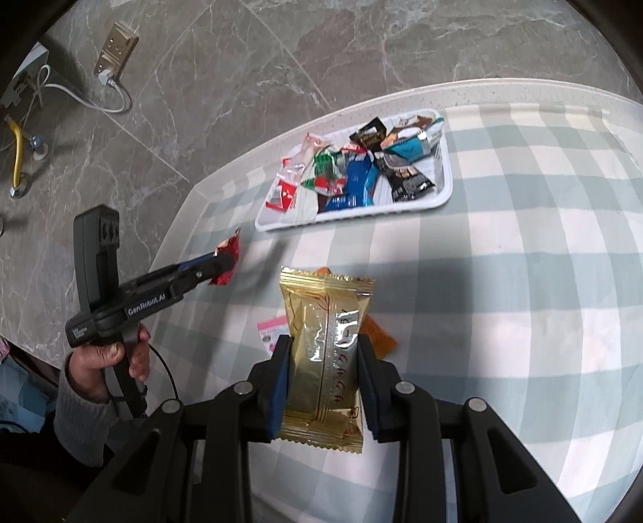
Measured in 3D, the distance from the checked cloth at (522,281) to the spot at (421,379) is 120 mm.
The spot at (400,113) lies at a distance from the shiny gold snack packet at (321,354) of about 363 mm.
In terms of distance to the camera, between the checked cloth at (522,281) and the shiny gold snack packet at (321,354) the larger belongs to the checked cloth.
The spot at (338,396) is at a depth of 100 mm.
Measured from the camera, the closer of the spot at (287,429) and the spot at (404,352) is the spot at (287,429).
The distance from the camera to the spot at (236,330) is 313 mm.
